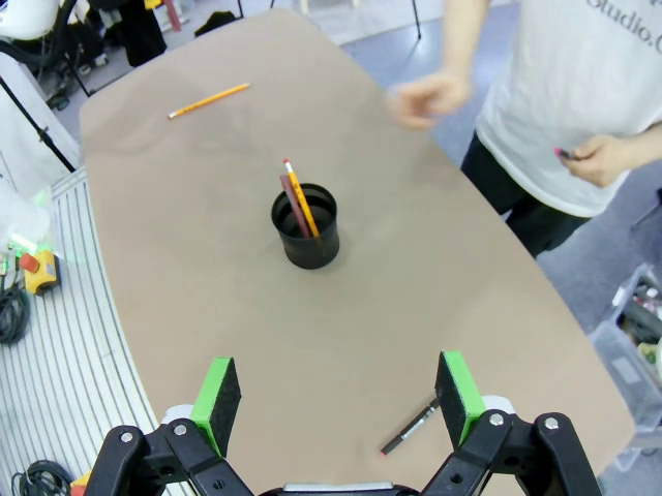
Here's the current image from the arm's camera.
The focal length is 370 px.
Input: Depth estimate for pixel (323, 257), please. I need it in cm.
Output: It's about 51.2 cm away.
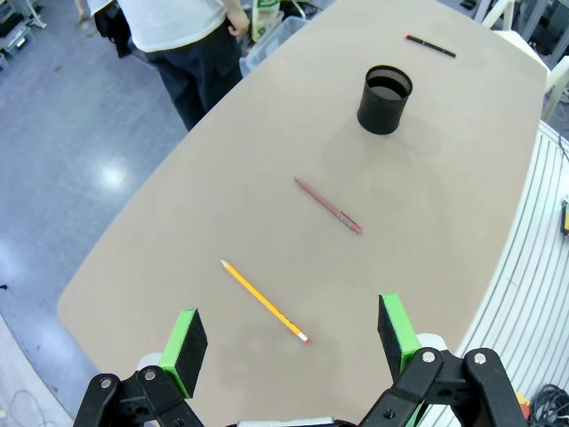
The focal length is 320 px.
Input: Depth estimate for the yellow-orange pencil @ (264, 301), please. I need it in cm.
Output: It's about 47.0 cm away.
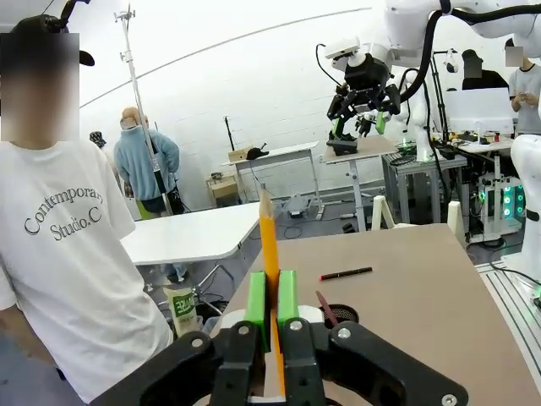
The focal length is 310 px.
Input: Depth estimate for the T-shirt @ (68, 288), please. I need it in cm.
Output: It's about 49.8 cm away.
